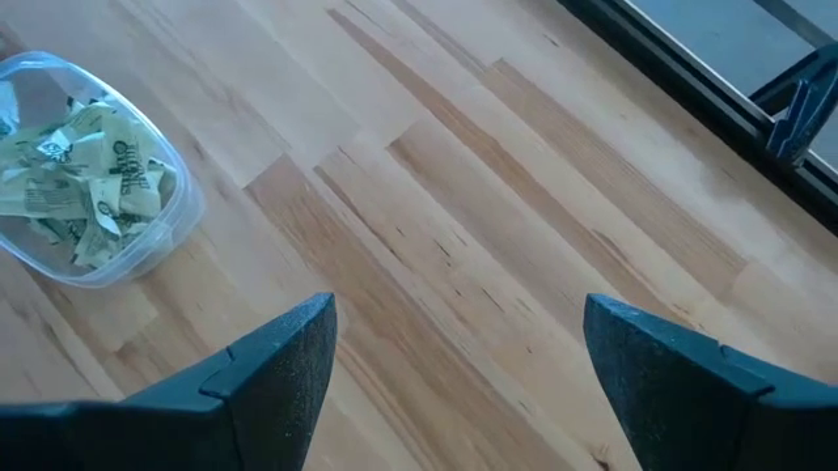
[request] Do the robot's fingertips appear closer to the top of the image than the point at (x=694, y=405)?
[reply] yes
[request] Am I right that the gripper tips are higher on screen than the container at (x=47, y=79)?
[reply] no
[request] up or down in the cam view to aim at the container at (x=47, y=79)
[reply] up
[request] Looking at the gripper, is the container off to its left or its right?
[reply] left
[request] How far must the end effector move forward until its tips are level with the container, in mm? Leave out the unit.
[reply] 222
